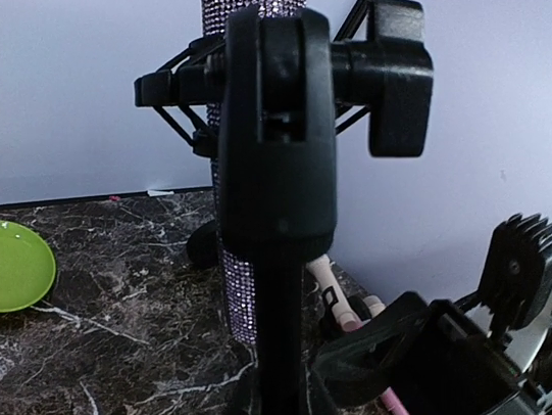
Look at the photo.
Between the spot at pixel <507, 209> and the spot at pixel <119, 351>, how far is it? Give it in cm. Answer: 76.1 centimetres
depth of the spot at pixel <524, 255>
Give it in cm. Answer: 13.2 centimetres
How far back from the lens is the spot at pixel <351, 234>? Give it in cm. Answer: 86.7 centimetres
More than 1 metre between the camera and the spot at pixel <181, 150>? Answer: no
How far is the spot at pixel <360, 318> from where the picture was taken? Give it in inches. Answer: 24.1 inches
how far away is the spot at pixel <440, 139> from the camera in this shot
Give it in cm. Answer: 72.1 centimetres
